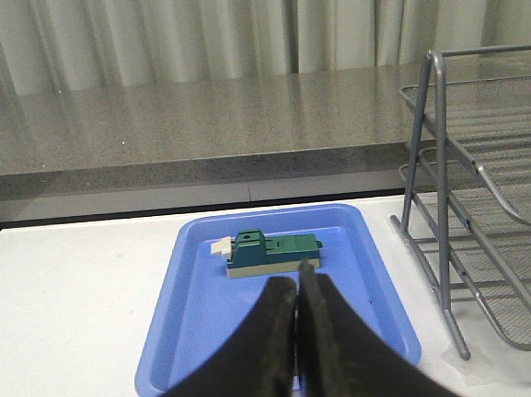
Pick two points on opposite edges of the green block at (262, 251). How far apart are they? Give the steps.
Real size ≈ 12.0 cm
Opposite edges: (230, 255), (321, 245)
Size in the image = sqrt((321 - 230)^2 + (255 - 245)^2) = 92 px
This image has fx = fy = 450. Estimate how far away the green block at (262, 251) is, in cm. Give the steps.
Depth = focal length * real size / size in the image = 450 * 12.0 / 92 = 58.7 cm
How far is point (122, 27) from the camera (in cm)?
121.2
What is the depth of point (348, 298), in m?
0.53
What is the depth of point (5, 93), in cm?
126.6
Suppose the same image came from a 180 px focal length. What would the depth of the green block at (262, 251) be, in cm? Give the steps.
Depth = focal length * real size / size in the image = 180 * 12.0 / 92 = 23.5 cm
